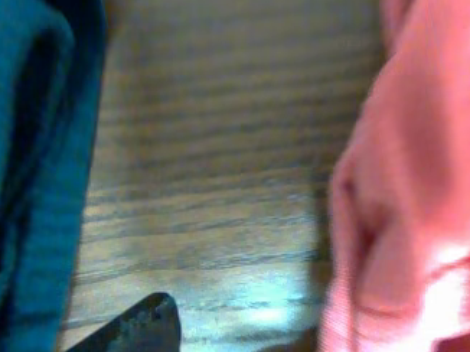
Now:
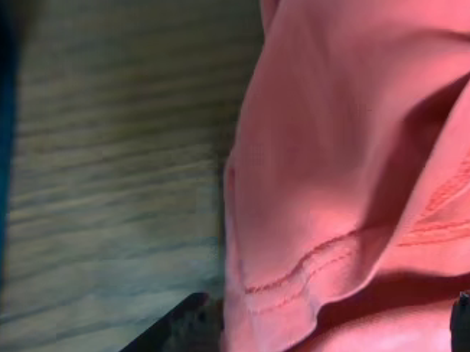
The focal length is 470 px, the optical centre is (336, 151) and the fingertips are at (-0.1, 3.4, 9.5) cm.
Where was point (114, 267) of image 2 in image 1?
[193, 277]
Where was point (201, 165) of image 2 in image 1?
[297, 170]
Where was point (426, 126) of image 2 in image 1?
out of view
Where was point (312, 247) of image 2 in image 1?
[430, 269]
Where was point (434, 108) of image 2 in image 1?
out of view
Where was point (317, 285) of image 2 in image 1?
[430, 315]
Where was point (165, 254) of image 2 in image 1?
[249, 267]
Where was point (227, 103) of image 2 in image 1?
[330, 102]
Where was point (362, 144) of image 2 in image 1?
out of view
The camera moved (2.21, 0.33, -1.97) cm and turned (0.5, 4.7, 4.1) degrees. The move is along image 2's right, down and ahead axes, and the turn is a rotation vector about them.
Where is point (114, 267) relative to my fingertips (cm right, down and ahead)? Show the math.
In image 1: (193, 277)
Lens distortion: small
Without the rotation = (193, 277) rotated by (-0.5, -4.7, -4.1) degrees = (159, 297)
Shift in x = 159 - 114 = 45 px
Pixels from centre = 159 - 336 = -177 px
Depth = (focal length * move right - pixels from centre * move ahead) / shift = (470 * 2.21 - (-177) * (-1.97)) / 45 = (1038.7 - 348.69) / 45 = 690.01 / 45 = 15.3 cm
Right of the camera = (x - centre x) * depth / focal length = (114 - 336) * 15.3 / 470 = -7.2 cm
Down from the camera = (y - centre y) * depth / focal length = (267 - 151) * 15.3 / 470 = 3.8 cm
From the fingertips = (right, down, depth) - fingertips = (-7.2, 3.8, 15.3) - (-0.1, 3.4, 9.5) = (-7.1, 0.4, 5.8) cm
Between the fingers? no
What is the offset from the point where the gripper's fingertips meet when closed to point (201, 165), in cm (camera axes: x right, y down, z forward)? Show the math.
In image 1: (297, 170)
Lens distortion: small
Without the rotation = (297, 170) rotated by (-0.5, -4.7, -4.1) degrees = (259, 178)
Shift in x = 259 - 201 = 58 px
Pixels from centre = 259 - 336 = -77 px
Depth = (focal length * move right - pixels from centre * move ahead) / shift = (470 * 2.21 - (-77) * (-1.97)) / 58 = (1038.7 - 151.69) / 58 = 887.01 / 58 = 15.3 cm
Right of the camera = (x - centre x) * depth / focal length = (201 - 336) * 15.3 / 470 = -4.4 cm
Down from the camera = (y - centre y) * depth / focal length = (165 - 151) * 15.3 / 470 = 0.5 cm
From the fingertips = (right, down, depth) - fingertips = (-4.4, 0.5, 15.3) - (-0.1, 3.4, 9.5) = (-4.3, -2.9, 5.8) cm
Between the fingers? no
